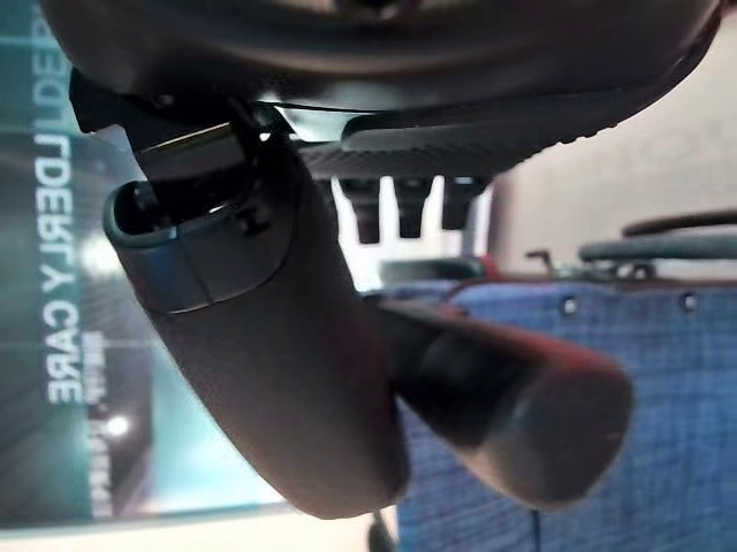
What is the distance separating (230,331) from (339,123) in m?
0.042

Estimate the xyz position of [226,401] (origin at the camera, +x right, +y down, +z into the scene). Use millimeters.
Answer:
(-29, 23, 71)

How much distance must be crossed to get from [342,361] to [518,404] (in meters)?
0.037

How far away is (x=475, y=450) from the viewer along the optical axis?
0.074m

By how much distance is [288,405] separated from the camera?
0.236ft

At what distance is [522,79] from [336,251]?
0.043 m

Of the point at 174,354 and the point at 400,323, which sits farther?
the point at 400,323

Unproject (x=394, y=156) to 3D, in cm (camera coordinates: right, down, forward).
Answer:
(0.6, -2.9, 7.8)

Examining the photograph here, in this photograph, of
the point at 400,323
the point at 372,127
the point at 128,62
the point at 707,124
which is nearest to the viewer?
the point at 128,62

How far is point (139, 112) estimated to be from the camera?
0.050 metres

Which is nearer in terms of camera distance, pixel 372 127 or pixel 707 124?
pixel 372 127

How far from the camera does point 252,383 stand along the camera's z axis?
69 mm

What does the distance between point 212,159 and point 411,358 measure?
6.7 cm

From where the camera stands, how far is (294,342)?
6.6 centimetres

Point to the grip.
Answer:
(518,404)

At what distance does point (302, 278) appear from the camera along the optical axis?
6.4 centimetres

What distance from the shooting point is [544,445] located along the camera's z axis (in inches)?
2.77

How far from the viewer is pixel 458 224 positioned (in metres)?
0.146
